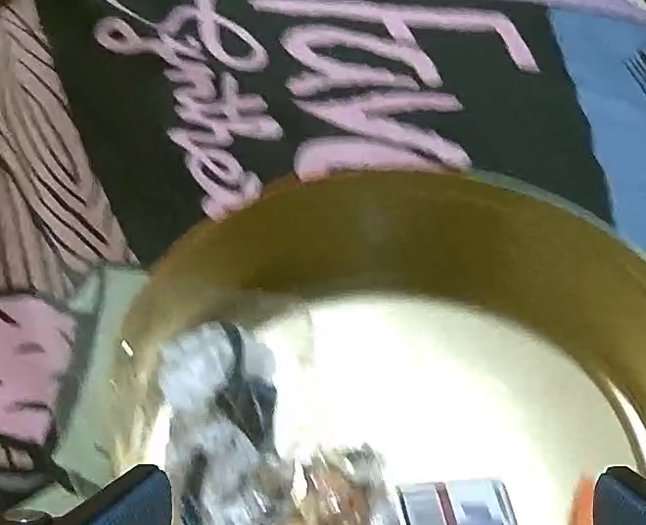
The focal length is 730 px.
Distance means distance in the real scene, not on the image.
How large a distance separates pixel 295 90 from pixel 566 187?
222mm

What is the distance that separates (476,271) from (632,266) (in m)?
0.10

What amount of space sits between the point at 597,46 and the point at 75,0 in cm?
51.1

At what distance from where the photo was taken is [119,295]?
1.333 feet

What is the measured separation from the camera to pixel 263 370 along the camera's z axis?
1.091 ft

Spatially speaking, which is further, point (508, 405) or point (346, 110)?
point (346, 110)

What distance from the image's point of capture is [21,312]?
15.02 inches

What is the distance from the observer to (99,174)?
475 mm

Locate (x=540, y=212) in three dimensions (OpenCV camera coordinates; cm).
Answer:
(11.6, -2.8, 37.9)

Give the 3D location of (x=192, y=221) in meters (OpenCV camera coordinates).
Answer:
(-0.081, -0.025, 0.448)

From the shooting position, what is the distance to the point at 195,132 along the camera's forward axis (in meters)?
0.51

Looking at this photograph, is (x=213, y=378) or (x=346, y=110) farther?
(x=346, y=110)

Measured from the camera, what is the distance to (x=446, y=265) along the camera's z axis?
0.42m

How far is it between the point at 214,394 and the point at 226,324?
3.8cm

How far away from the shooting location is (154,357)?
0.29 metres

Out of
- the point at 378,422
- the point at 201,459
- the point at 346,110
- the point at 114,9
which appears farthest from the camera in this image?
the point at 114,9

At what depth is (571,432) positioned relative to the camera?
0.36 m

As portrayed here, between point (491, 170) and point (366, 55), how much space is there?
178 mm

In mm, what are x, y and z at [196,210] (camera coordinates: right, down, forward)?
(-80, -33, 455)

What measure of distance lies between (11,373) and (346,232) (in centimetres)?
19.6

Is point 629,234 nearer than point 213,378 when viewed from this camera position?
No

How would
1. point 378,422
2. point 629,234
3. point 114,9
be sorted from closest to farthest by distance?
1. point 378,422
2. point 629,234
3. point 114,9

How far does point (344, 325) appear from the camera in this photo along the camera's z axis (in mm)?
406
